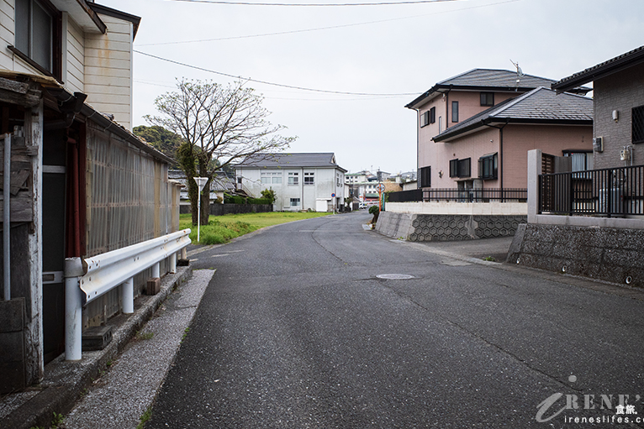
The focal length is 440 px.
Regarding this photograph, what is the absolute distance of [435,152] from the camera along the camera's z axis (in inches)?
1058

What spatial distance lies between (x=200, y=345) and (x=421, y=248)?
11662mm

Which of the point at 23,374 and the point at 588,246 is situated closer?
the point at 23,374

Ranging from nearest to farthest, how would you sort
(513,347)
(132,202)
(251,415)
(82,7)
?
(251,415), (513,347), (132,202), (82,7)

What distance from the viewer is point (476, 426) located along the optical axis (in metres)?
2.84

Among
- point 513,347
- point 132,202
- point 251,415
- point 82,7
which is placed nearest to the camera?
point 251,415

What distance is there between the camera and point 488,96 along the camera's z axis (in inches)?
1009

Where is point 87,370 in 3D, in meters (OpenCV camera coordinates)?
(-1.82, 1.22, 3.53)

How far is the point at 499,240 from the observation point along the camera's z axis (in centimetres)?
1677

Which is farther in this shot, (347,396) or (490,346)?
(490,346)

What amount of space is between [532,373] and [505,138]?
59.5ft

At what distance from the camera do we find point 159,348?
4491mm

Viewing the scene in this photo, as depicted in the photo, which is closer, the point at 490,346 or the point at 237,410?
the point at 237,410

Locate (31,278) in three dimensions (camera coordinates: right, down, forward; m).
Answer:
(-2.07, 0.45, 3.23)

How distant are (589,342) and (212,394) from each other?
3760 millimetres

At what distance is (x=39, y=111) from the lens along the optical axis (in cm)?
323

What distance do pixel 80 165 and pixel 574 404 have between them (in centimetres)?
447

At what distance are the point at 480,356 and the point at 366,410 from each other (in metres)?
1.56

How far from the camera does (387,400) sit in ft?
10.7

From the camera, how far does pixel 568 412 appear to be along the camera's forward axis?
119 inches

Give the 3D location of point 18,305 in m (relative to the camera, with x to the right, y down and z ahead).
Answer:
(-2.10, 0.63, 3.15)

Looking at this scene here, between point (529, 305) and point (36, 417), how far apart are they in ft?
19.1

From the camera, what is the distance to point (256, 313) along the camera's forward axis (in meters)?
6.08
